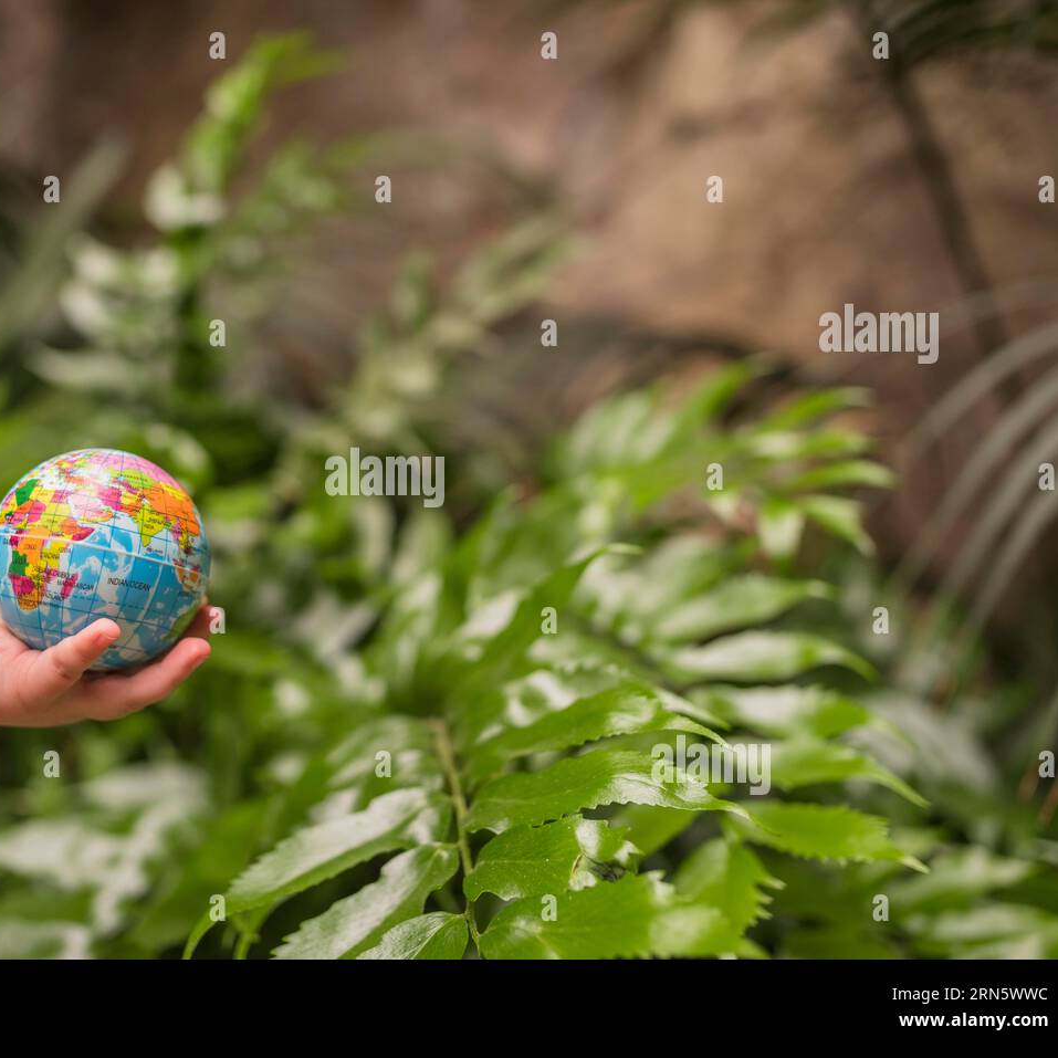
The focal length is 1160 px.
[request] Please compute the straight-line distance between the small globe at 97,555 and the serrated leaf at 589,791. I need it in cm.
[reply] 18.2 centimetres.
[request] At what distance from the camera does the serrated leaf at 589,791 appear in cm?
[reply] 37.1 centimetres.
